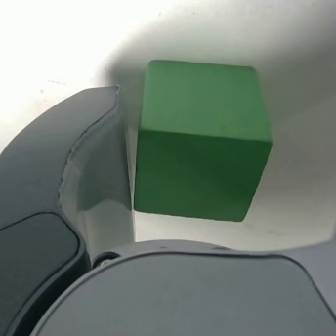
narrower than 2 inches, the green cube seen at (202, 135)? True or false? true
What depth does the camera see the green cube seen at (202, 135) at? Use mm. About 108 millimetres from the camera.
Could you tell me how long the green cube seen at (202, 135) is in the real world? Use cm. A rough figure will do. About 5 centimetres, I think.
